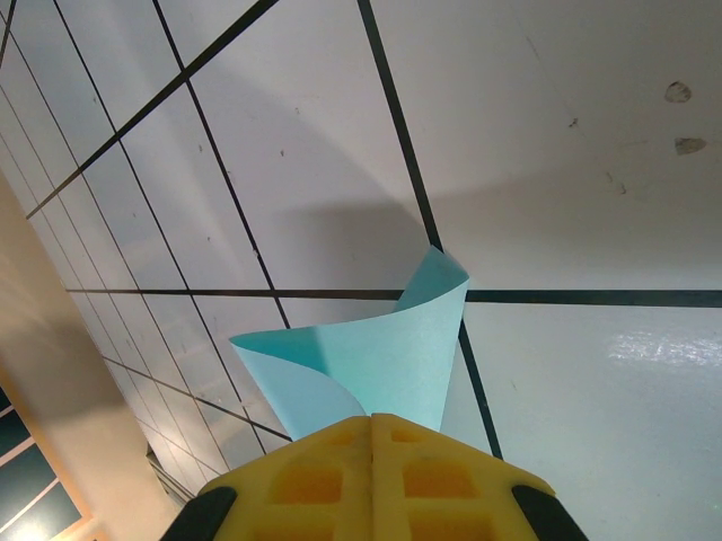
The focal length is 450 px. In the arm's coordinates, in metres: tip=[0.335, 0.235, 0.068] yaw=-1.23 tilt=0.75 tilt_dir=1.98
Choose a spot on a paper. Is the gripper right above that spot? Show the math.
Paper: at (322, 374)
Where the gripper would land: (499, 323)
Offset right in the image: about -0.021 m
Offset up in the image: about 0.002 m
Image right, in the arm's axes = (cos(yaw), sin(yaw)) = (cos(-1.23), sin(-1.23)) = (0.334, -0.942)
Image up, in the arm's axes = (-sin(yaw), cos(yaw)) = (0.942, 0.334)
Move = offset right * image right + offset up * image up = -0.021 * (0.334, -0.942) + 0.002 * (0.942, 0.334) = (-0.005, 0.020) m
Target = tip + move = (0.335, 0.235) + (-0.005, 0.020) = (0.330, 0.255) m
Length of the move = sqrt((-0.005)^2 + 0.020^2) = 0.021 m
Lined up (within 0.02 m)? 0.021 >= 0.02, so no
